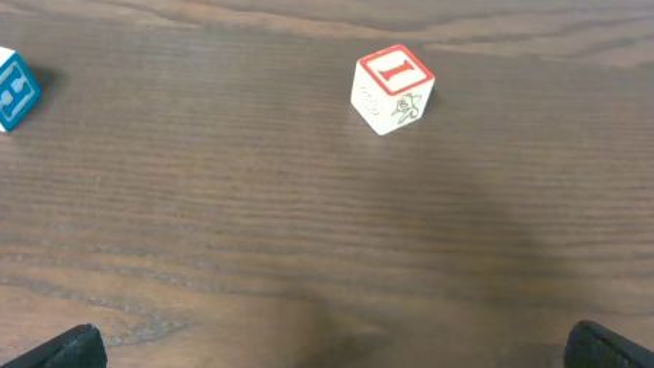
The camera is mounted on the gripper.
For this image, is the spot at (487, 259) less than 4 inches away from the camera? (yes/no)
No
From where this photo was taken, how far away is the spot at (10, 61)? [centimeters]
Around 22.5 centimeters
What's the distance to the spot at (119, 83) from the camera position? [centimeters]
Around 26.0 centimeters
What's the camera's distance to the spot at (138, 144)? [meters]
Around 0.238 meters
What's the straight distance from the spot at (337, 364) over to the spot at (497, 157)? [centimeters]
Around 13.8 centimeters
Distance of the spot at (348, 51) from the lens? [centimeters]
Around 28.8 centimeters
